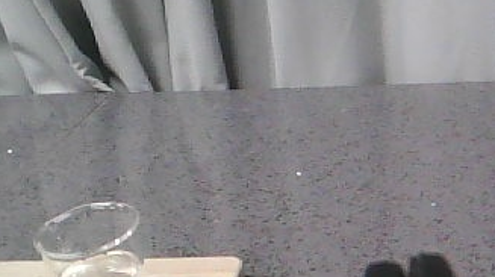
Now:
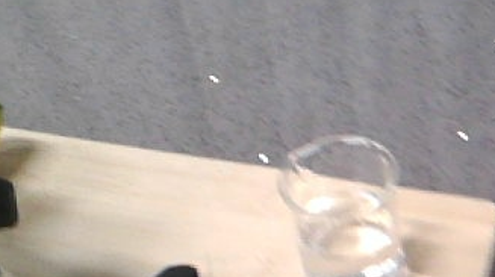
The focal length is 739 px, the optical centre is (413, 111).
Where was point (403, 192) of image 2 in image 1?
[156, 261]
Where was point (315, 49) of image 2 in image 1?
[83, 173]
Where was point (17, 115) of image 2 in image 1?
out of view
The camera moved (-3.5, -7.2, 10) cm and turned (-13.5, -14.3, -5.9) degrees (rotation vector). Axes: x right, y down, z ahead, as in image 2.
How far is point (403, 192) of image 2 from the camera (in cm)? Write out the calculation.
In image 1: (156, 261)
Lens distortion: small
Corrected for the turn = (156, 261) rotated by (13.5, 14.3, 5.9) degrees = (349, 65)
Disparity in y = 65 - 192 = -127 px
Pixels from centre = 65 - 111 = -46 px
Depth = (focal length * move down - pixels from centre * move ahead) / disparity = (739 * (-7.2) - (-46) * 10) / (-127) = (-5320.8 - (-460)) / (-127) = -4860.8 / (-127) = 38.3 cm
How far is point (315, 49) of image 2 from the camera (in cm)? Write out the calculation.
In image 1: (83, 173)
Lens distortion: small
Corrected for the turn = (83, 173) rotated by (13.5, 14.3, 5.9) degrees = (288, -24)
Disparity in y = -24 - 49 = -73 px
Pixels from centre = -24 - 111 = -135 px
Depth = (focal length * move down - pixels from centre * move ahead) / disparity = (739 * (-7.2) - (-135) * 10) / (-73) = (-5320.8 - (-1350)) / (-73) = -3970.8 / (-73) = 54.4 cm
